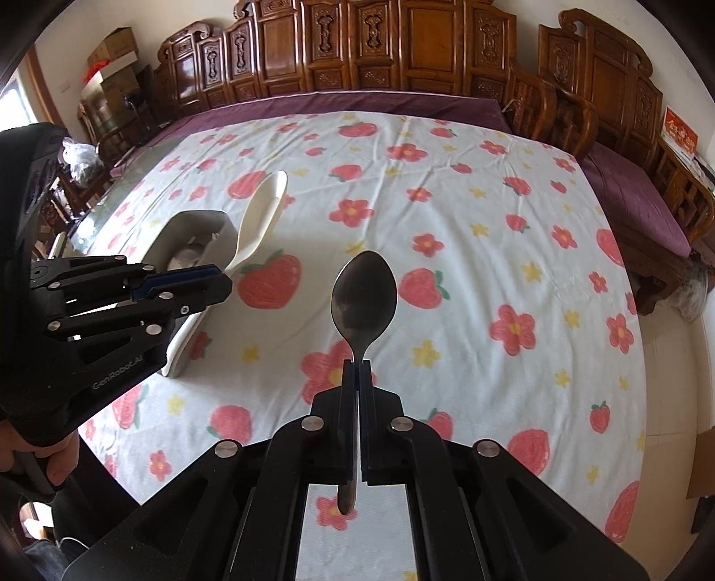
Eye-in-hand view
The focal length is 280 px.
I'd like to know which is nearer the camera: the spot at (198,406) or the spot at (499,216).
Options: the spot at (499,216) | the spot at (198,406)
the spot at (198,406)
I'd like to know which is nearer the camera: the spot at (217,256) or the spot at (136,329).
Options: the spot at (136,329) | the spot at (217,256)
the spot at (136,329)
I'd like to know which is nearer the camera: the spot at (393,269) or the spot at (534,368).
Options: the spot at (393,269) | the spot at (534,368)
the spot at (534,368)
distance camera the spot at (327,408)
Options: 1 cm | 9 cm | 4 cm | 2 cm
9 cm
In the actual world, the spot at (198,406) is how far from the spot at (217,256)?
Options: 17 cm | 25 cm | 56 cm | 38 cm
17 cm
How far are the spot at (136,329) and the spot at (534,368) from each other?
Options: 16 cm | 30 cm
30 cm
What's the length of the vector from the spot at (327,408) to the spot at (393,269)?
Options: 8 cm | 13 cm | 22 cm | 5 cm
22 cm
